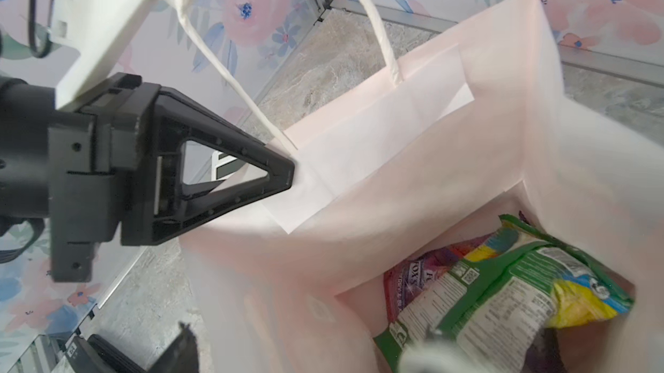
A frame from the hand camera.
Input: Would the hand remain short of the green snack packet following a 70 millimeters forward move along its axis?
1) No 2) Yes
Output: 2
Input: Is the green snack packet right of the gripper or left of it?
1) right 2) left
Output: 1
